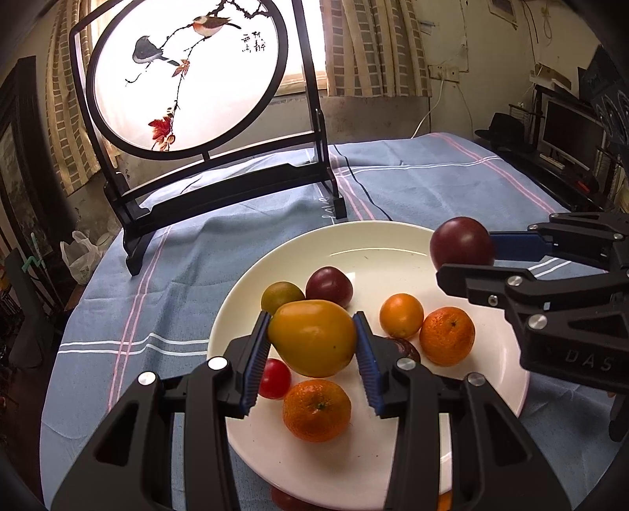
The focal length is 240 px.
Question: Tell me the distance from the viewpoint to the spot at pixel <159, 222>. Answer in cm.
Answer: It's about 34.5 cm away.

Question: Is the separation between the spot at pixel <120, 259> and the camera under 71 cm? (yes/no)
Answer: Yes.

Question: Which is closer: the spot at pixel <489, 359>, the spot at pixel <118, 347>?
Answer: Looks like the spot at pixel <489, 359>.

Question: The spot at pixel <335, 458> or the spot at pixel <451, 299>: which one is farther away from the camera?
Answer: That's the spot at pixel <451, 299>.

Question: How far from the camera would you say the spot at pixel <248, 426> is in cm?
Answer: The camera is 12.9 cm from the spot at pixel <248, 426>.

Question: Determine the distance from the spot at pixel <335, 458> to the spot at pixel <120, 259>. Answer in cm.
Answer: Close to 43.7 cm.

